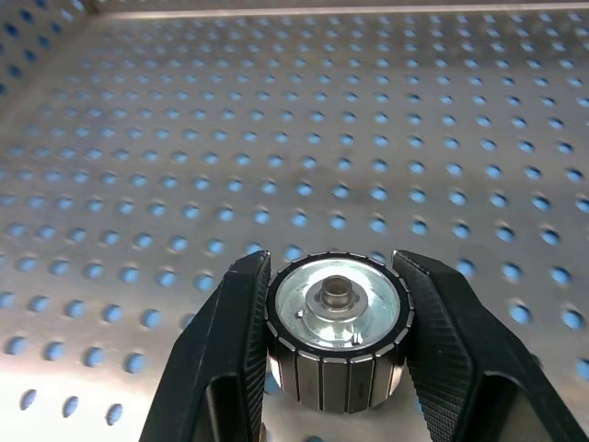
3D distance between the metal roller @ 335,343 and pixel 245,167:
11 centimeters.
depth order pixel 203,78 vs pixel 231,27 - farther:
Pixel 231,27.
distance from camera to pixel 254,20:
26 centimeters.
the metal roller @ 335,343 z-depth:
8 centimeters.
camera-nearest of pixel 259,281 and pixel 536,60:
Pixel 259,281.
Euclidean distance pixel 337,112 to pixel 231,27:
12 centimeters.
